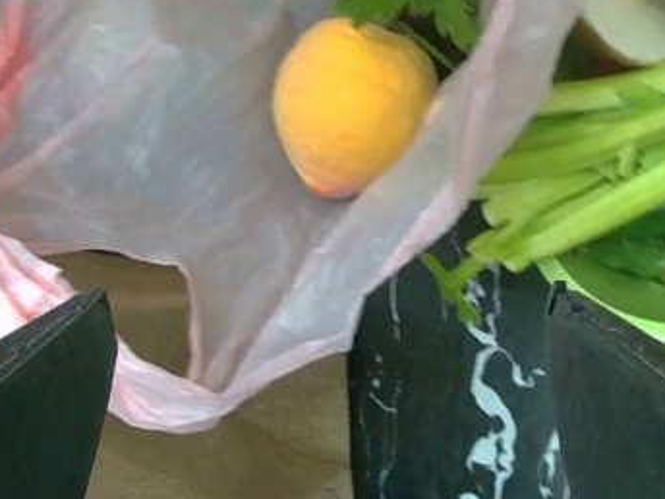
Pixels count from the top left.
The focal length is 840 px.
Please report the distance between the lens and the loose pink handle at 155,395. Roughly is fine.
Roughly 262 millimeters.
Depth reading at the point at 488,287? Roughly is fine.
Close to 441 millimeters.
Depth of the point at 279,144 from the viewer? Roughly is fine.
Close to 393 millimeters.
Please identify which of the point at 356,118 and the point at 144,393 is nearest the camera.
Closer: the point at 144,393
